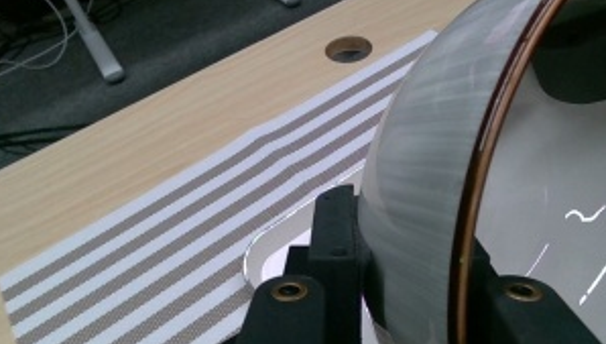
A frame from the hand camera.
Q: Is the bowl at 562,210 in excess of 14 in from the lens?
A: No.
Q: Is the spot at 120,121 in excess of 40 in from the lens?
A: No.
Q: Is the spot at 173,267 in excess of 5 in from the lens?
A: Yes.
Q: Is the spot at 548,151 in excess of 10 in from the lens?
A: No.
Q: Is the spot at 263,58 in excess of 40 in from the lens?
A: No.
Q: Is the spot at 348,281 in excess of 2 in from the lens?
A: Yes.
